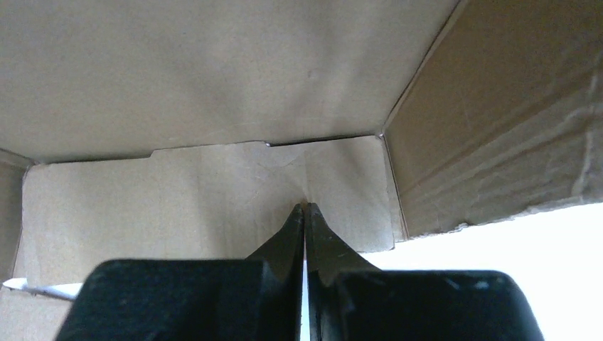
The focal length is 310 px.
Input: Has the spot at pixel x=115, y=170 got more than 0.2 metres of space between it and the camera?
Output: No.
Input: The spot at pixel x=272, y=161 — depth? Tell me briefly.
Output: About 0.148 metres from the camera.
Input: i need the depth for the spot at pixel x=294, y=145
Tell me briefly.
Output: Looks like 0.149 metres.
Input: the spot at pixel x=310, y=122 vs the spot at pixel x=90, y=77, which is further away
Tell me briefly.
Output: I think the spot at pixel x=310, y=122.
Input: Is the spot at pixel x=52, y=113 less than 0.2 metres away from where the picture was taken?
Output: Yes.
